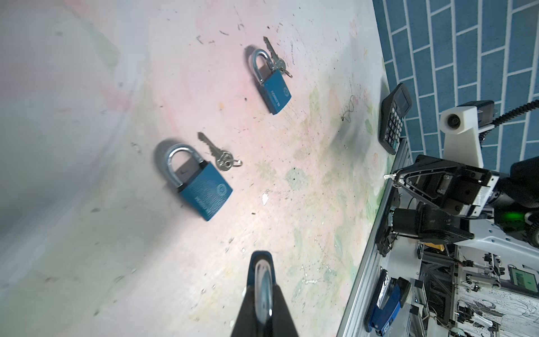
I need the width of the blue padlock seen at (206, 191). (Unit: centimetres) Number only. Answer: 3.5
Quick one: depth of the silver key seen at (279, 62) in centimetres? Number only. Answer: 23.8
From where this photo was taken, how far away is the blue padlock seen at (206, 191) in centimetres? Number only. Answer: 16.4
